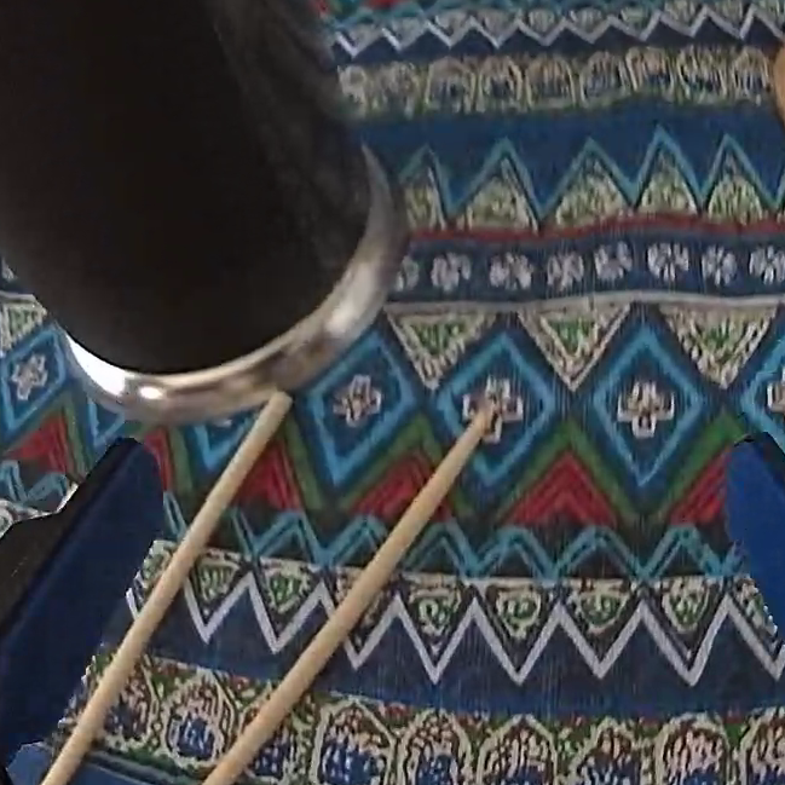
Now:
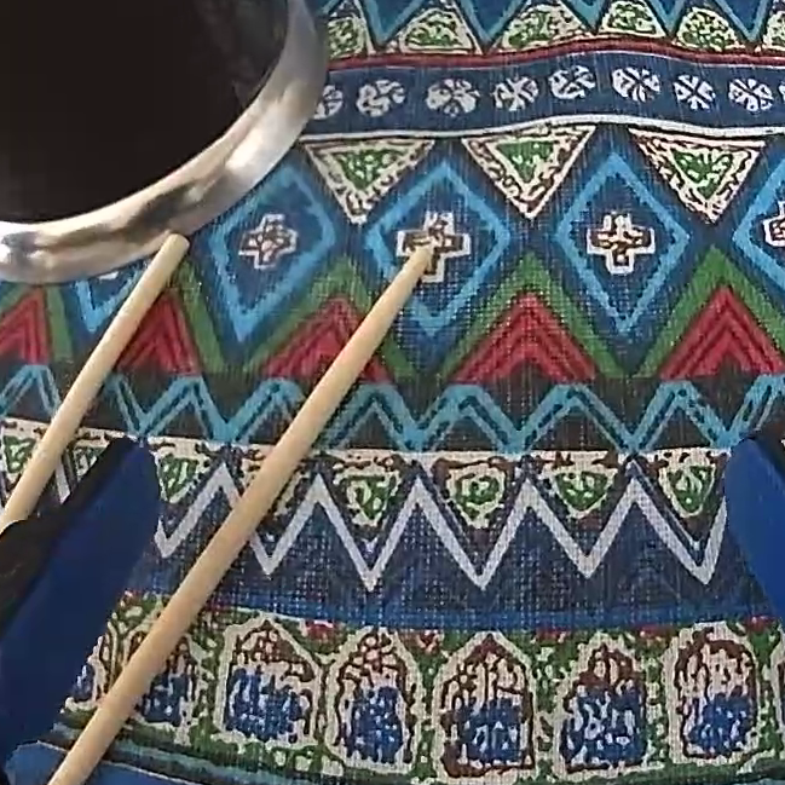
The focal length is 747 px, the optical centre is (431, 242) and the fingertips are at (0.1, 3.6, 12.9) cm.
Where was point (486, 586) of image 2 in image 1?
[522, 681]
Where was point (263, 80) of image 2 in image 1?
[353, 244]
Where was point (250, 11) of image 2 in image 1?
[330, 176]
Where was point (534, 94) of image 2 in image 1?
[580, 272]
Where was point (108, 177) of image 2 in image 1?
[217, 331]
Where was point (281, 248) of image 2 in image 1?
[368, 407]
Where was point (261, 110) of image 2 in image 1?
[353, 275]
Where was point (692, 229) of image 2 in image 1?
[706, 395]
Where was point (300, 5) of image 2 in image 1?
[378, 172]
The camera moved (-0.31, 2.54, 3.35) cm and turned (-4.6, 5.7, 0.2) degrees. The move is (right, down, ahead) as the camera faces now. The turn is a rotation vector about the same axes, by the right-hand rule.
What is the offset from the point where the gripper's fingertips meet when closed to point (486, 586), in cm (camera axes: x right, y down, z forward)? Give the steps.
Match in image 1: (522, 681)
Lens distortion: too large to triangulate
Depth by eye ≈ 10.9 cm
Right of the camera ≈ 0.9 cm
Down from the camera ≈ 5.4 cm
From the fingertips = (right, down, depth) - fingertips = (0.9, 5.4, 10.9) - (0.1, 3.6, 12.9) = (0.8, 1.8, -2.0) cm
Between the fingers? maybe
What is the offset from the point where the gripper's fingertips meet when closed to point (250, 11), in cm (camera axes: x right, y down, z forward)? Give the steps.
Match in image 1: (330, 176)
Lens distortion: too large to triangulate
Depth by eye ≈ 15.2 cm
Right of the camera ≈ -3.9 cm
Down from the camera ≈ -5.0 cm
From the fingertips = (right, down, depth) - fingertips = (-3.9, -5.0, 15.2) - (0.1, 3.6, 12.9) = (-4.0, -8.6, 2.3) cm
Between the fingers? no
